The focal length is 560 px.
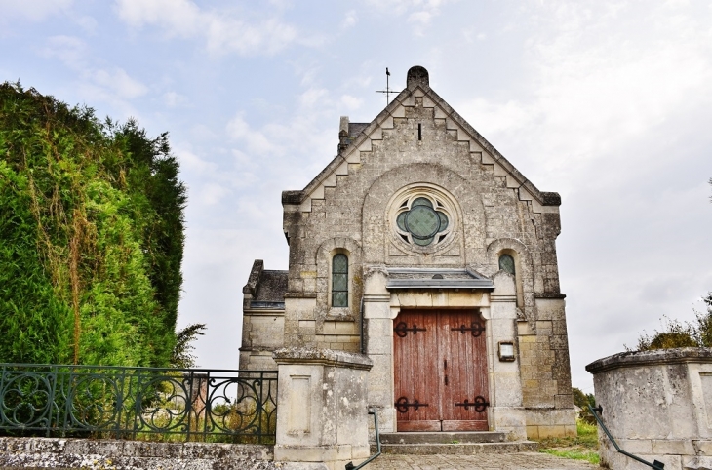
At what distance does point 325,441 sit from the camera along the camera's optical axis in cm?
631

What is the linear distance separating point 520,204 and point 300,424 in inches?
352

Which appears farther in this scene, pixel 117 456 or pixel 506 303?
pixel 506 303

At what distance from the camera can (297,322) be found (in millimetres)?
12570

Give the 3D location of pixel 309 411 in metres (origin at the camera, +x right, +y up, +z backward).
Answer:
(-0.53, -2.00, -6.39)

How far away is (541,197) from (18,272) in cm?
1092

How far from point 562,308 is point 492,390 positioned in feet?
9.45

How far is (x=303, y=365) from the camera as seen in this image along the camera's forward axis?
6.52 meters

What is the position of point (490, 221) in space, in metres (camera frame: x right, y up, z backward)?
(3.17, 0.31, -13.31)

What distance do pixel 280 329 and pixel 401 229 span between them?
432cm

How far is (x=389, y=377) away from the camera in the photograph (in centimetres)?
1092

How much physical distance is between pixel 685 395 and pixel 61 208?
7.83m

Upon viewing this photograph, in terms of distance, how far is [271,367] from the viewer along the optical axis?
1430 centimetres

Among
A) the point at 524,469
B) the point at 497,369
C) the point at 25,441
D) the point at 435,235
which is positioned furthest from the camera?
the point at 435,235

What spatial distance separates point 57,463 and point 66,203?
3.18m

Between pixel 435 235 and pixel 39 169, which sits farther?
pixel 435 235

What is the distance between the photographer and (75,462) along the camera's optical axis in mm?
6332

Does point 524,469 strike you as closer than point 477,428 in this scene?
Yes

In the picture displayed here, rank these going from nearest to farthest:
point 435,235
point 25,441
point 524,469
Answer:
point 25,441 < point 524,469 < point 435,235

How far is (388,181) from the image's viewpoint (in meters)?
13.5

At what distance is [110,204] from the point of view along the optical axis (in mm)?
7727

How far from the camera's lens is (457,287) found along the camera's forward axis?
1133 centimetres

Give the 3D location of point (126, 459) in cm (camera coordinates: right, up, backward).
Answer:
(-260, -255, -638)
